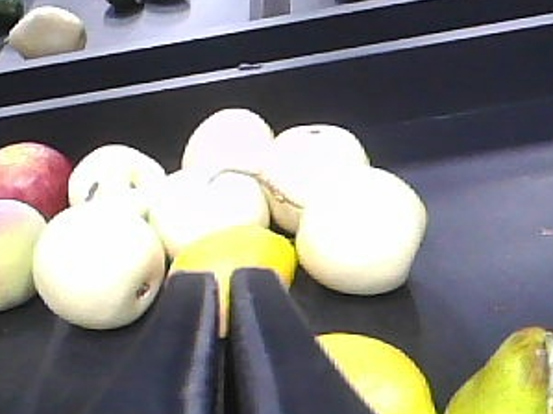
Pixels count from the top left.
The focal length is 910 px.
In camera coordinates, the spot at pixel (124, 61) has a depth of 889 mm.
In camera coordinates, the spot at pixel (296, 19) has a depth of 886 mm.
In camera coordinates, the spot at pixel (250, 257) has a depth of 570 mm.
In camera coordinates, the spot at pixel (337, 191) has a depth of 587 mm.
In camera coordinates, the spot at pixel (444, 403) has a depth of 513 mm.
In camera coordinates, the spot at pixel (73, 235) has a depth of 589 mm.
